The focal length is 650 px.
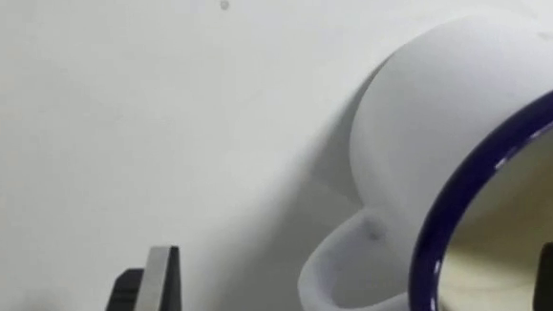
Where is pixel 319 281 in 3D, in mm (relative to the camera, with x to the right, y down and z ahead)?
(12, 37, 192)

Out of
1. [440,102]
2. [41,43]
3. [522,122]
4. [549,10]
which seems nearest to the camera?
[522,122]

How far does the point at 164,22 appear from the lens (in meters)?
0.193

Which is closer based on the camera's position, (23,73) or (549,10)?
(23,73)

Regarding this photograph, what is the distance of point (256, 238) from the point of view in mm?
228

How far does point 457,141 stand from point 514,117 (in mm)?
16

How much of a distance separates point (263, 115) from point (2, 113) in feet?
0.265

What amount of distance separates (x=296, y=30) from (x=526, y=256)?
0.347ft

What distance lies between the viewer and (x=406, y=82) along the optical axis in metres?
0.190

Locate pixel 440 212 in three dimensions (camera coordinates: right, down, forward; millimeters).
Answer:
(34, 12, 138)

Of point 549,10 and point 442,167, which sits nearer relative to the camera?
point 442,167

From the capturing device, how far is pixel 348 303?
0.657ft

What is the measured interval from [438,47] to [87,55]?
10.2 cm

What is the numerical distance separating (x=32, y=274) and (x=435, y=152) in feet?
0.468

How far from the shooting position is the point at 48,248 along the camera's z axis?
0.216m

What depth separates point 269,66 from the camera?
0.668 ft

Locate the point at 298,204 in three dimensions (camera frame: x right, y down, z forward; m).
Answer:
(0.007, 0.017, 0.225)

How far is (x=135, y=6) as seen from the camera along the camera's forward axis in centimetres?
18.9

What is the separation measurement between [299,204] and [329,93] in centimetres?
4.0

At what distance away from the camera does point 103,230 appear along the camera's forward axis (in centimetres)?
21.7

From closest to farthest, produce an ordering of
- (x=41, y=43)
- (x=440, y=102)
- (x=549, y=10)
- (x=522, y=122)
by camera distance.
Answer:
(x=522, y=122), (x=440, y=102), (x=41, y=43), (x=549, y=10)

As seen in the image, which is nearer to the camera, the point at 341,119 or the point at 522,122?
the point at 522,122

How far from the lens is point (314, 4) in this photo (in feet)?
0.651
